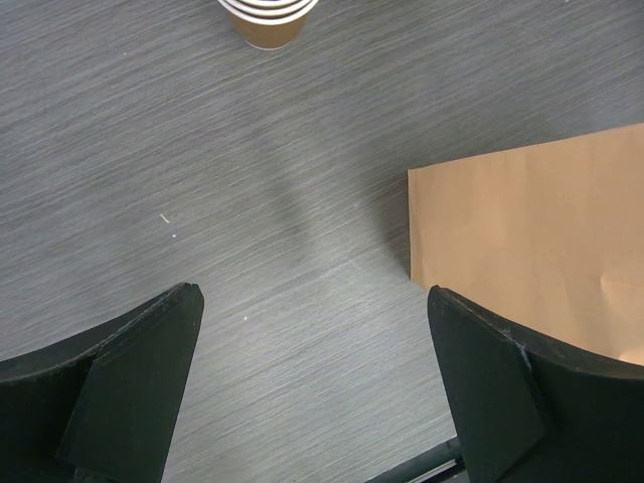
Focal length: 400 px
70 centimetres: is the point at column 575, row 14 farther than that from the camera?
No.
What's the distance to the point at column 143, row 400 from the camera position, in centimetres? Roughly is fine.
10
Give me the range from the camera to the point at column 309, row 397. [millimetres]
397
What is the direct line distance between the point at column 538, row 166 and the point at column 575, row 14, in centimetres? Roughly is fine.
31
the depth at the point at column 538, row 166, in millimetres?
190
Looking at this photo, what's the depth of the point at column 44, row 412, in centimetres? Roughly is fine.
6
